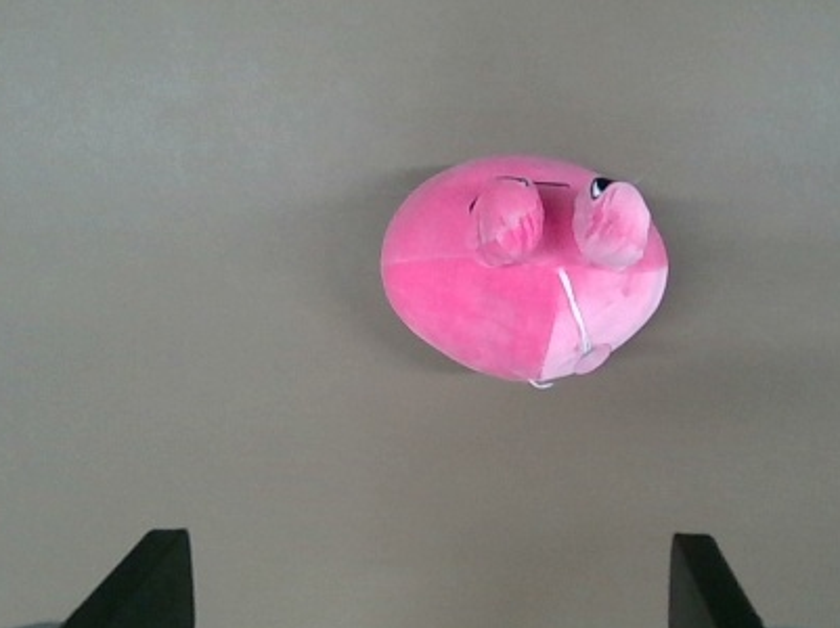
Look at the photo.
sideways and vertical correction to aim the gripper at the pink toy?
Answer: 35 mm to the right, then 36 mm up
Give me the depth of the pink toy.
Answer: about 475 mm
